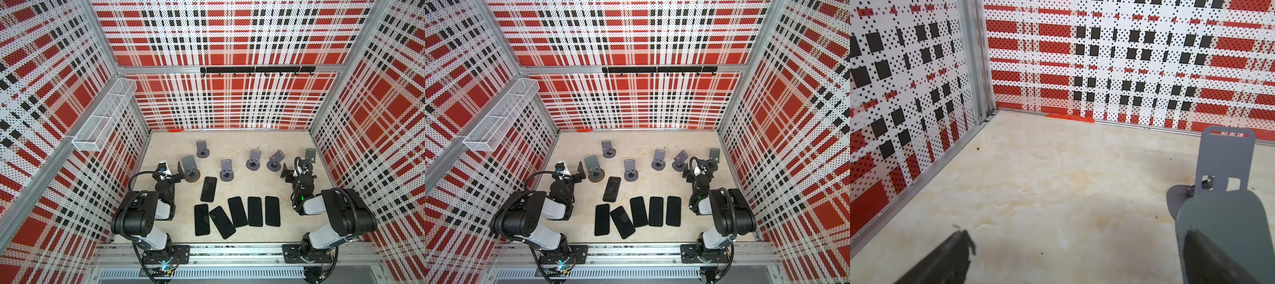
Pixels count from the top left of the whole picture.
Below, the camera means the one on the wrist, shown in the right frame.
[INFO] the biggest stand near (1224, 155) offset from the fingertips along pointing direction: 144 millimeters.
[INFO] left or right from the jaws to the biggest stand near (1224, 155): Right.
